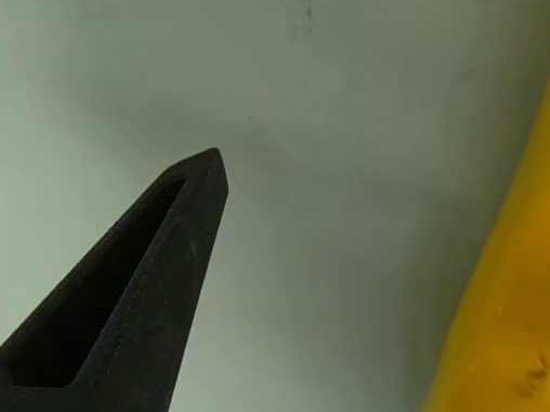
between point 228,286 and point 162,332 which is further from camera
point 228,286

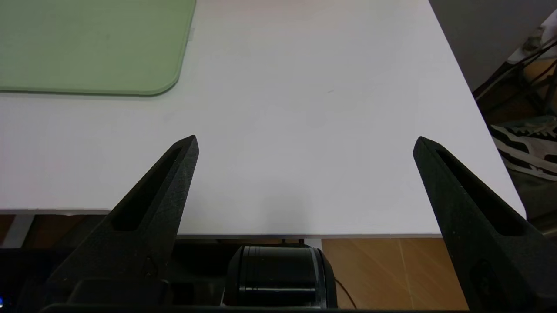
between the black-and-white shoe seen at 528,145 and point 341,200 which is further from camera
black-and-white shoe seen at 528,145

